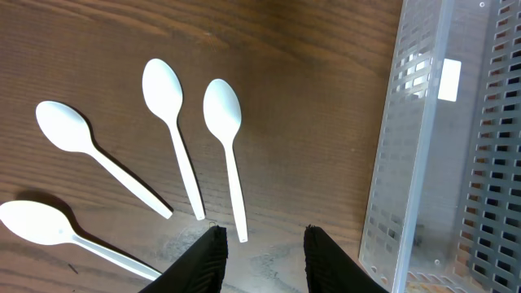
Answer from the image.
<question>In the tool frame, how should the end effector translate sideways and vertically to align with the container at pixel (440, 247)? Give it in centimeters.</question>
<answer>Right: 20.1cm and down: 15.8cm.</answer>
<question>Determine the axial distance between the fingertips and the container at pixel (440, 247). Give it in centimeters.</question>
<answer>14.4cm.</answer>
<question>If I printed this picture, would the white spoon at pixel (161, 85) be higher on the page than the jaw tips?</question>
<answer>Yes.</answer>
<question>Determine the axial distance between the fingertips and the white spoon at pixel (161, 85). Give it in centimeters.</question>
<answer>19.7cm.</answer>
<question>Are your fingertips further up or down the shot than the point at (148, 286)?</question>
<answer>Up.</answer>
